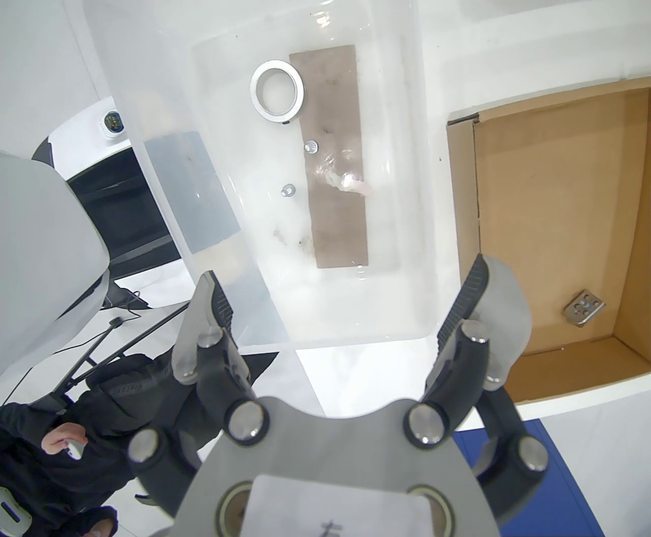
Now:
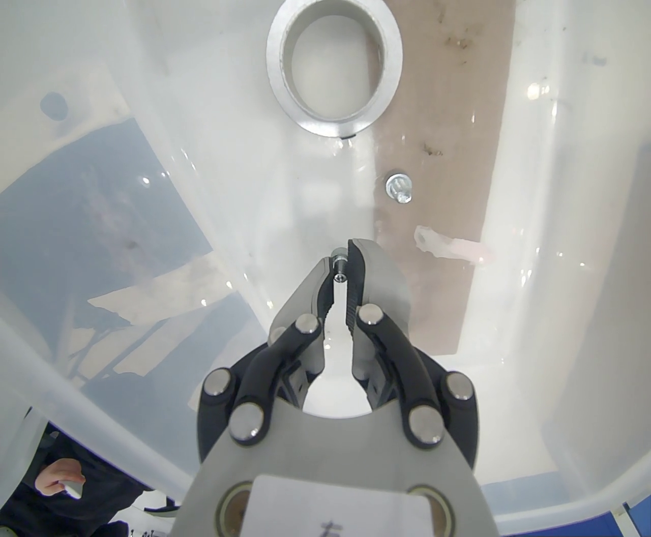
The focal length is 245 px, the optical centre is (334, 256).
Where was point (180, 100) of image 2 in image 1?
[213, 108]
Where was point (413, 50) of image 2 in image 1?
[313, 85]
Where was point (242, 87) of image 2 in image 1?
[241, 102]
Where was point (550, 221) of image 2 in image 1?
[400, 169]
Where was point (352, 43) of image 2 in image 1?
[287, 84]
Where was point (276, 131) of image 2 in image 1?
[256, 122]
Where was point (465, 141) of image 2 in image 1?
[343, 126]
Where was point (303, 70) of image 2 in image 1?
[267, 95]
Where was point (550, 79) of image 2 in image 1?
[379, 94]
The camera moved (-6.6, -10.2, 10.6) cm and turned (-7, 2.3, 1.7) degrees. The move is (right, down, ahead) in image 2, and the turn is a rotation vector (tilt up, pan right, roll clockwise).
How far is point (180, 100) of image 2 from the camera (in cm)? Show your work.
In image 1: (213, 108)
Lens distortion: too large to triangulate
Depth by eye ≈ 10.2 cm
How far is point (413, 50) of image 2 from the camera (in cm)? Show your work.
In image 1: (313, 85)
Lens distortion: too large to triangulate
Depth by eye ≈ 9.5 cm
